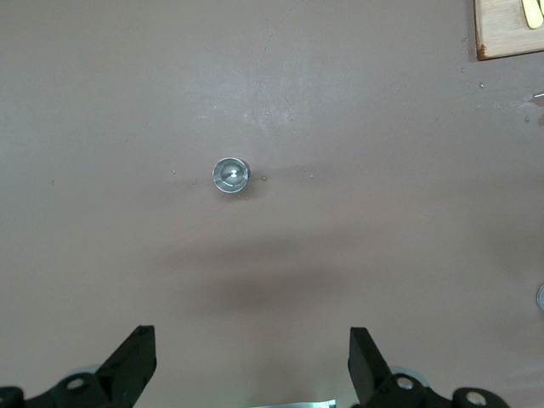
How far off is the jigger at (230, 176) from whoever took this picture? Give it in centimetres. Reply in plain English. -> Around 46.1 centimetres.
Estimate the distance between the camera and point (13, 186). Give it in centimetres. Reply in plain English. -> Approximately 55.3 centimetres.
Distance of point (217, 275) from the lens? Give it in centimetres. Reply in plain English. -> It's roughly 58.9 centimetres from the lens.
Tell me how far into the scene point (315, 257) sits, measured from the camera. Give it in centimetres. Reply in plain English. -> Somewhere near 58.9 centimetres.
Estimate the distance between the camera and point (210, 14). Give it in centimetres. Reply in plain English. -> Point (210, 14) sits about 51.8 centimetres away.
